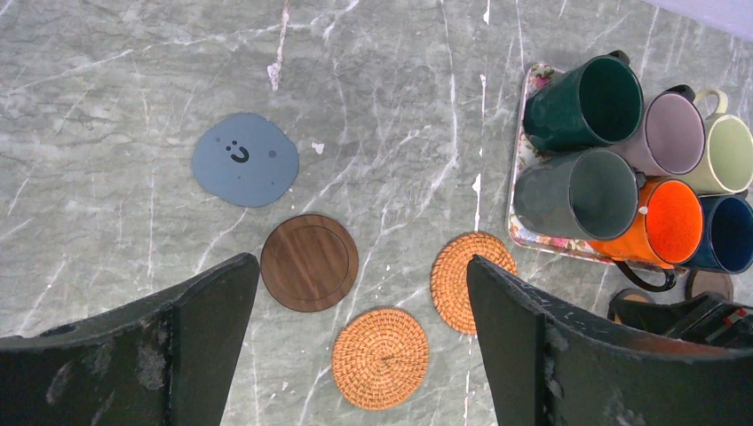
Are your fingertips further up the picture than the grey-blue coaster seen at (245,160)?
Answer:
No
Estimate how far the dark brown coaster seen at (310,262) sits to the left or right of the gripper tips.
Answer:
2.2 in to the left
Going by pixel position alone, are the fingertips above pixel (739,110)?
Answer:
No
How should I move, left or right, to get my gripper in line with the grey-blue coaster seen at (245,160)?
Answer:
Left
